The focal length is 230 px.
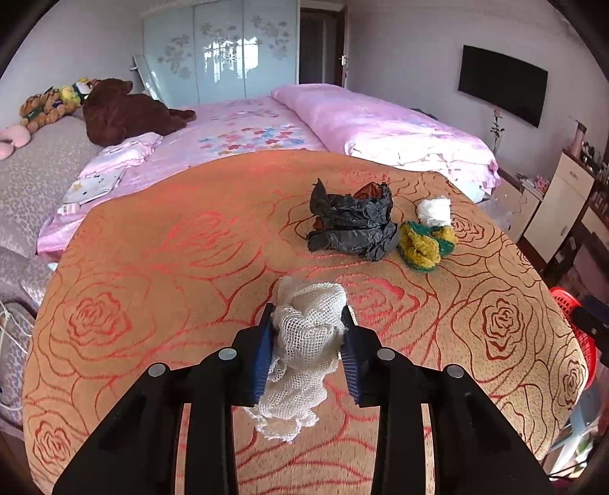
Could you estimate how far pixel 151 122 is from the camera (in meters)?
0.936

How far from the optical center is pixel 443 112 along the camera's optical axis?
1824mm

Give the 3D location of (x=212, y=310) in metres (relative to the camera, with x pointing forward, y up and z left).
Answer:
(0.158, -0.041, 0.067)

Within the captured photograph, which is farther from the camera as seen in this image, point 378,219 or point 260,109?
point 260,109

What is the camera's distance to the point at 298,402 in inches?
3.64

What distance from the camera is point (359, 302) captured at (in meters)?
0.170

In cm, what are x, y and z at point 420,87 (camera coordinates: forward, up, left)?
(195.9, 192.2, -133.5)

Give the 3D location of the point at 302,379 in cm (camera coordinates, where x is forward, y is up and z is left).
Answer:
(9.5, -5.6, 0.1)

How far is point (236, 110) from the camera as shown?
135.9cm

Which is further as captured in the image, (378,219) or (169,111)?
(169,111)

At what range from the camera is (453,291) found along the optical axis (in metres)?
0.179

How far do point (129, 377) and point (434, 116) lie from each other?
113.91 inches

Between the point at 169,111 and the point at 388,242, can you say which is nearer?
the point at 388,242

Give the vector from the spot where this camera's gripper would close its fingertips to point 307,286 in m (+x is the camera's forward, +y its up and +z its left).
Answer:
(-0.021, 0.019, -0.002)

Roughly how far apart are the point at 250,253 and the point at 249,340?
4.88 inches

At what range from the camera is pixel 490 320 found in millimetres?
156

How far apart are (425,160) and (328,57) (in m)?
3.523

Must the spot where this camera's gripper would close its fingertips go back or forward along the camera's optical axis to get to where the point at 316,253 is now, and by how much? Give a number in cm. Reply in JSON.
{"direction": "forward", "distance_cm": 7.3}

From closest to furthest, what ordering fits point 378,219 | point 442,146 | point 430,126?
point 378,219
point 442,146
point 430,126

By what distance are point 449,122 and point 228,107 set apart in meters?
2.114

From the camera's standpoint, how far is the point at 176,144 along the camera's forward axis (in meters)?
0.875

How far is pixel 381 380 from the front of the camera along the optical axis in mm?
67

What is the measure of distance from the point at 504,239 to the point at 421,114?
1175 millimetres

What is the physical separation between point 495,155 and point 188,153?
83.54 inches

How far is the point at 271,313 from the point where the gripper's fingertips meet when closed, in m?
0.029

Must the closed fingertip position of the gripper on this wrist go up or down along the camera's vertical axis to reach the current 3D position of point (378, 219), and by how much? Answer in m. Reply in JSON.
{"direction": "up", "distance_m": 0.059}

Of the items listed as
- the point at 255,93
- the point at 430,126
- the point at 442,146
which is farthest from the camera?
the point at 255,93
